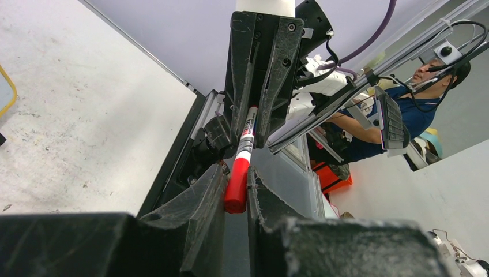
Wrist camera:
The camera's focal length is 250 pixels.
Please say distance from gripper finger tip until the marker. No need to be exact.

3 centimetres.

